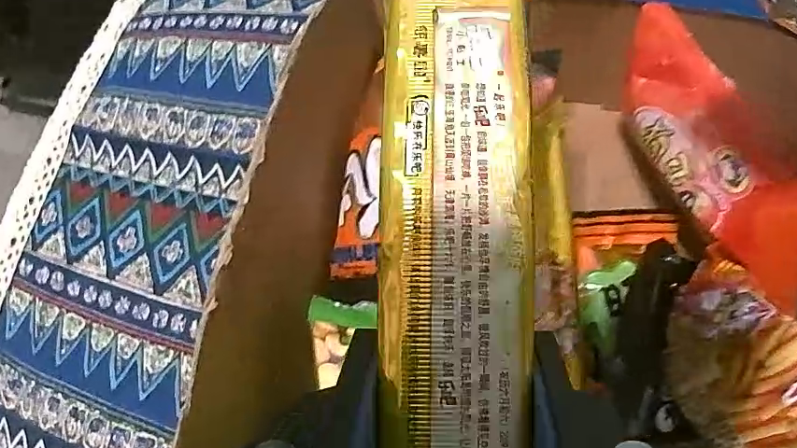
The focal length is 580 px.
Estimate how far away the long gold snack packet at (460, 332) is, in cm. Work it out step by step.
Real size ~ 2.8 cm
Edges: (378, 332), (531, 333)
Size in pixels = sqrt((531 - 378)**2 + (333 - 332)**2) = 153 px
Depth = focal length * real size / size in pixels = 580 * 2.8 / 153 = 10.6 cm
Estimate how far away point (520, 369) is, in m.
0.102
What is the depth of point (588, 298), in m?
0.210
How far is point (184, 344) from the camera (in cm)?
28.2
